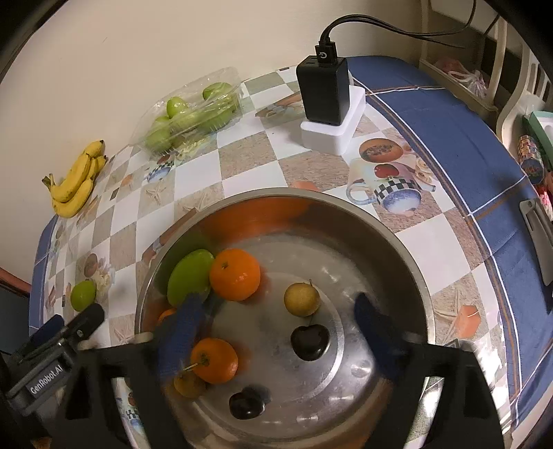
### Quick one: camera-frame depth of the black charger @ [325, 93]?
0.152 m

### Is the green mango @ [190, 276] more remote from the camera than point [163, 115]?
Nope

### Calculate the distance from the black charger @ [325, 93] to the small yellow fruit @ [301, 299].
0.171 m

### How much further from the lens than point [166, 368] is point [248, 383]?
0.075 m

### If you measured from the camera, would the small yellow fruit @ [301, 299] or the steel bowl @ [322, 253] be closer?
The small yellow fruit

